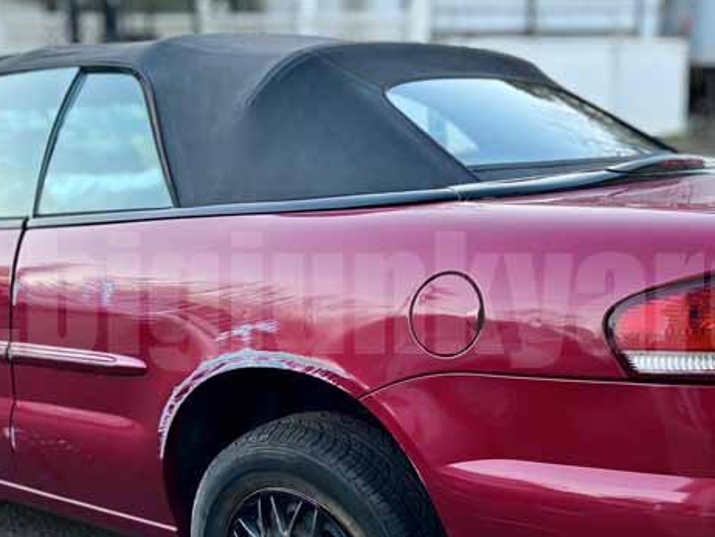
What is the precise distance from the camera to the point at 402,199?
2.62 meters

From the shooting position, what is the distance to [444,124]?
302 cm

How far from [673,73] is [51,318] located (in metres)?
16.4

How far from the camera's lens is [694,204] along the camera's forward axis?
245 cm

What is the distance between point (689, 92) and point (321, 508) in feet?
68.6

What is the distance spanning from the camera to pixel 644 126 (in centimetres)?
1716

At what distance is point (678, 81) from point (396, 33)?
4787 millimetres

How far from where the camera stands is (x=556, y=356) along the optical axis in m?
2.24

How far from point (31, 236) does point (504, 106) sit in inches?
49.4

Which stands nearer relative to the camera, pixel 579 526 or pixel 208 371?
pixel 579 526

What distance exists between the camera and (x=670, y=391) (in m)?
2.15

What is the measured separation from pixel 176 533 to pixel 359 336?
33.9 inches

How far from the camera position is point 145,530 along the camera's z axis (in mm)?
3093

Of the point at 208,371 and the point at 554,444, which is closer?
the point at 554,444

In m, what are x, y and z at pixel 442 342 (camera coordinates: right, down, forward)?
(0.16, 0.14, 2.37)

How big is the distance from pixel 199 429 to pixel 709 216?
4.18ft

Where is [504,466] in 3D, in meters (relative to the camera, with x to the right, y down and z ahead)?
(0.27, 0.36, 2.30)

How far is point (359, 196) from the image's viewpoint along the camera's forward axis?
2711mm

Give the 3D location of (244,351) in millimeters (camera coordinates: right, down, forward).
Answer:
(-240, 177, 2682)

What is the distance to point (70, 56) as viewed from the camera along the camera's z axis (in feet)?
11.4
